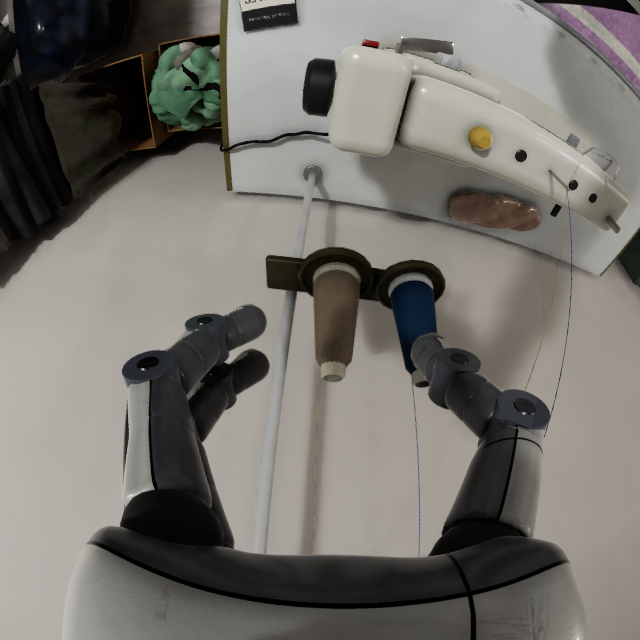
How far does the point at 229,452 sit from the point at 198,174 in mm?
684

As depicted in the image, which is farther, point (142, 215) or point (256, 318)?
point (142, 215)

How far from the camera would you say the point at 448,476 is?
0.995 feet

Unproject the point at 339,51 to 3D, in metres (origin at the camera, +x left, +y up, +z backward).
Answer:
(-0.032, 0.441, -0.315)

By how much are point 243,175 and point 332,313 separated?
1.461 ft

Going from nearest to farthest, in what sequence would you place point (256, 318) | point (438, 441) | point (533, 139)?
point (256, 318) < point (533, 139) < point (438, 441)

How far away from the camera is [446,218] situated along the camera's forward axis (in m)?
0.583

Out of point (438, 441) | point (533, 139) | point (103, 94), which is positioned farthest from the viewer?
point (103, 94)

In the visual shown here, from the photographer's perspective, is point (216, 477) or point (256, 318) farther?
point (216, 477)

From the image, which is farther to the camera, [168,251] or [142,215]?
[142,215]

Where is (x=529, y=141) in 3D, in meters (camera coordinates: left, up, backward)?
(-0.231, 0.197, -0.206)

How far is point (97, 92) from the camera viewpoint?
404 mm

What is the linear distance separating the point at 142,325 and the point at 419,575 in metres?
0.456

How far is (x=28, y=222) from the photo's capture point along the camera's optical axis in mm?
376

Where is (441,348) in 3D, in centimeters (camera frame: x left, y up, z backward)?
(-5.0, -1.2, -10.9)

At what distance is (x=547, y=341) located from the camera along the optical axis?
0.453m

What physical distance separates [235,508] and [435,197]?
0.657m

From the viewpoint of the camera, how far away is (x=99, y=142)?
0.499 meters

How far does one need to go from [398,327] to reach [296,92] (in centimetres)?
43.8

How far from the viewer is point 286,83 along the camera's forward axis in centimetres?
36.8

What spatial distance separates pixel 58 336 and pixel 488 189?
2.940ft

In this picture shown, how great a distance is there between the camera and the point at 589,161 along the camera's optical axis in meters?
0.205

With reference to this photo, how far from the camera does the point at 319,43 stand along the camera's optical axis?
0.304m
